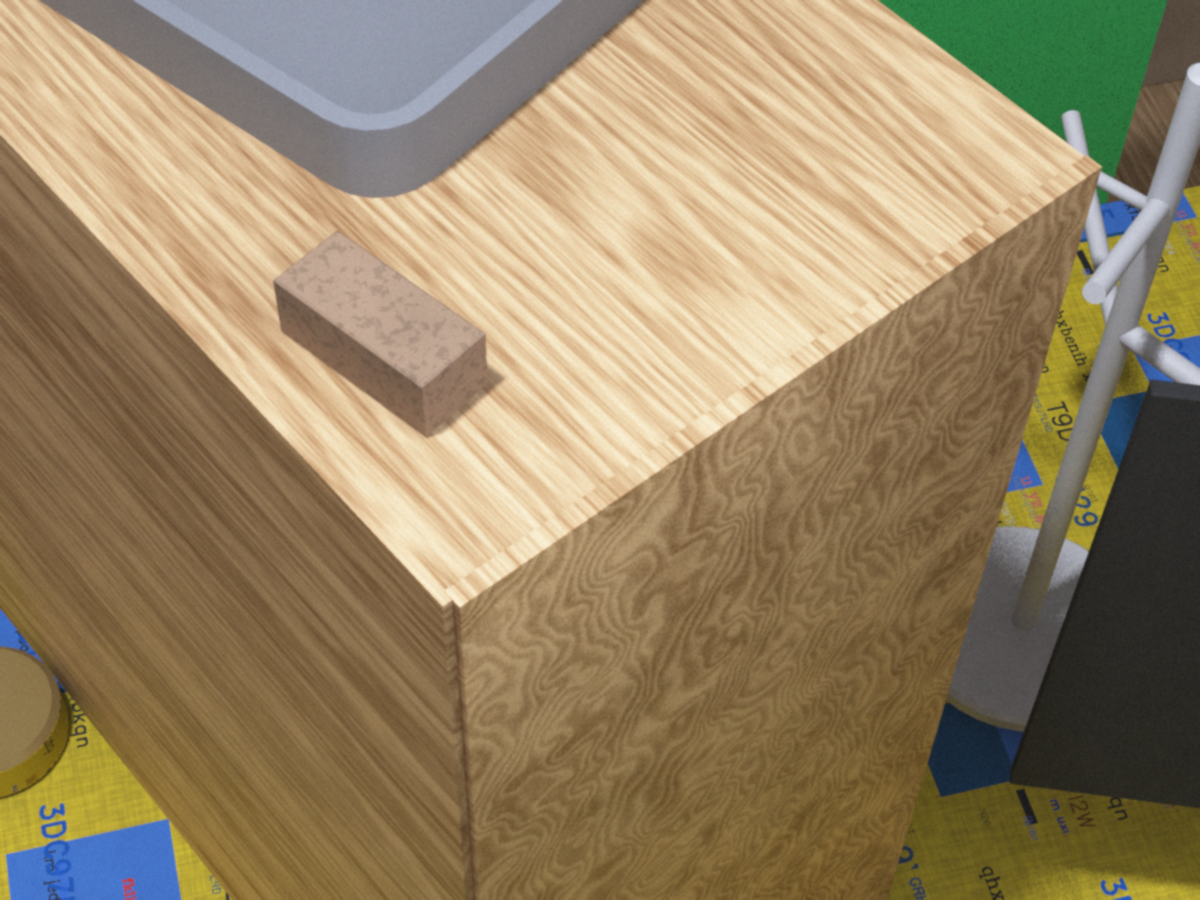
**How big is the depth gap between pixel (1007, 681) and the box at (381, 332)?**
62.6 cm.

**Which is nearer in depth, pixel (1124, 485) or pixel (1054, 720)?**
Pixel (1124, 485).

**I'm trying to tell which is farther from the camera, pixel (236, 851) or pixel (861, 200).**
Pixel (236, 851).

